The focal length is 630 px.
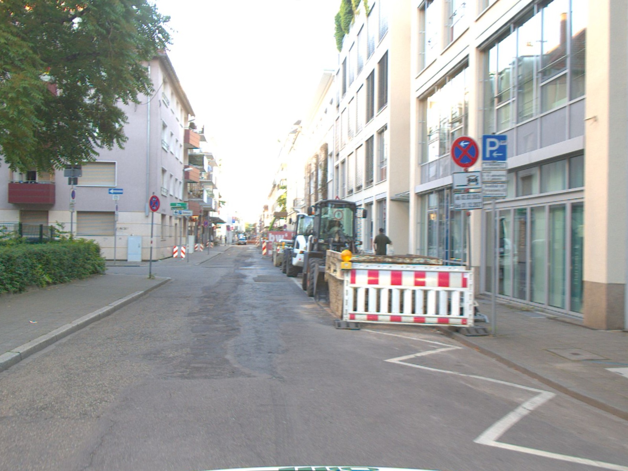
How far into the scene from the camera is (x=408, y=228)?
91.7 ft

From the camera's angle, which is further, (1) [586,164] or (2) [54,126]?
(2) [54,126]

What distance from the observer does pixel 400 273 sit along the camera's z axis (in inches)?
433

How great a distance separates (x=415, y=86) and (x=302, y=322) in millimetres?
15019

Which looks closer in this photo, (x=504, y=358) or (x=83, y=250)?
(x=504, y=358)

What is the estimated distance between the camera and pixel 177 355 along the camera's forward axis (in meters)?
8.06

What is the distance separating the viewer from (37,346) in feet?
28.7

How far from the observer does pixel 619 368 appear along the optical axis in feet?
25.1

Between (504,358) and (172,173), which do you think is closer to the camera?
(504,358)

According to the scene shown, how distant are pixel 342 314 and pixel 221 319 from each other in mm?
2489

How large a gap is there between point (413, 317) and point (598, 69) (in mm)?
5299

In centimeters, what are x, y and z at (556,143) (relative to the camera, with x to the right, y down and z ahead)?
(484, -175, 1277)

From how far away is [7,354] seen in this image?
26.1ft

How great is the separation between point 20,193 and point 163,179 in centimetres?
893

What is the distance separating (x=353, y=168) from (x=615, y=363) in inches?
1212

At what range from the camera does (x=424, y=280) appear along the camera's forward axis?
1092 centimetres

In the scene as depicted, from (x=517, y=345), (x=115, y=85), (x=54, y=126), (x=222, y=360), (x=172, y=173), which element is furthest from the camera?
(x=172, y=173)

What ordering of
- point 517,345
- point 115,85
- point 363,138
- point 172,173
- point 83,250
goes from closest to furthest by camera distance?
point 517,345 < point 115,85 < point 83,250 < point 363,138 < point 172,173

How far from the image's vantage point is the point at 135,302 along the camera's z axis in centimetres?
1541

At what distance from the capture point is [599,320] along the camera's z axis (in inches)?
438

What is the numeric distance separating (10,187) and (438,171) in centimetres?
2605

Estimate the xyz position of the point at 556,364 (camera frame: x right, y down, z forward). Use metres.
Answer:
(2.98, 1.51, 7.89)

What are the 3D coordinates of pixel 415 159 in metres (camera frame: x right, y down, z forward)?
(3.76, -2.67, 23.61)
